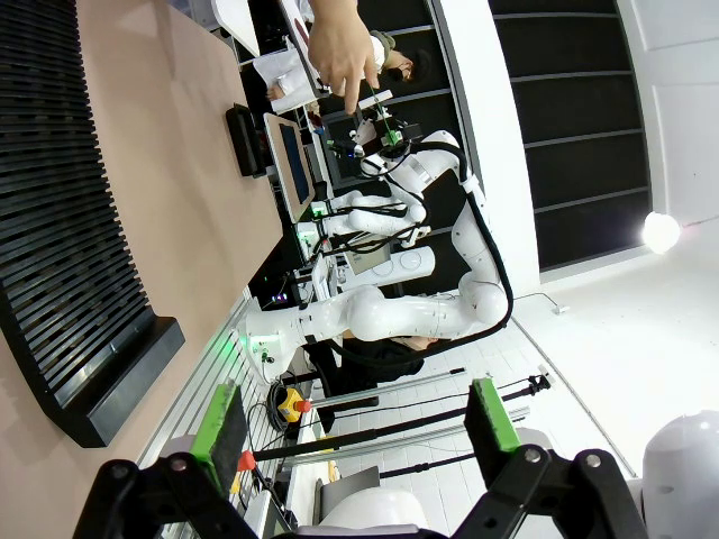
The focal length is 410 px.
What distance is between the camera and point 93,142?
327mm

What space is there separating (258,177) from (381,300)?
0.47m

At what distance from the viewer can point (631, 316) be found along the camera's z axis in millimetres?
3945

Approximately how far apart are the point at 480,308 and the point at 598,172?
5162 millimetres

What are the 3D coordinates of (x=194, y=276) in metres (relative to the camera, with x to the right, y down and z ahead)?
(-0.239, 0.001, 0.560)

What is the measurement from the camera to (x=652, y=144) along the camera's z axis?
4582 mm

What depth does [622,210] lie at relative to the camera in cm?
509.1

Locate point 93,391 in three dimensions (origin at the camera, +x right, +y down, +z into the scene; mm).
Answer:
(-199, 87, 252)

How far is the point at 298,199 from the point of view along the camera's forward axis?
2348mm

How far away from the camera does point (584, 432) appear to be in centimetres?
276.2

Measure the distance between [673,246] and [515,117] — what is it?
3.20m

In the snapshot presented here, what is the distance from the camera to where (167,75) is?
56.8 cm

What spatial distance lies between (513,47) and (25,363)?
217.32 inches

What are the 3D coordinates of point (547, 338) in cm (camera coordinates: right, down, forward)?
(209.7, 69.8, 416.8)

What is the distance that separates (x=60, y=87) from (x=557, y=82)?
5.62 meters

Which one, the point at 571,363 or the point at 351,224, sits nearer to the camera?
the point at 351,224

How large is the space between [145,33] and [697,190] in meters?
5.91

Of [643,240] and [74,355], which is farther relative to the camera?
[643,240]

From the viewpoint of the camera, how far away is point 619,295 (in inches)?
174.45

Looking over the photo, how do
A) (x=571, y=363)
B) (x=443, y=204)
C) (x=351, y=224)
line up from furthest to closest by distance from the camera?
(x=443, y=204) > (x=571, y=363) > (x=351, y=224)

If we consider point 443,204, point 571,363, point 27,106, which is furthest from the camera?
point 443,204

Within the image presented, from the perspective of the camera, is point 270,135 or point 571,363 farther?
point 571,363

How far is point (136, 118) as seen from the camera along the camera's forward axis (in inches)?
17.99
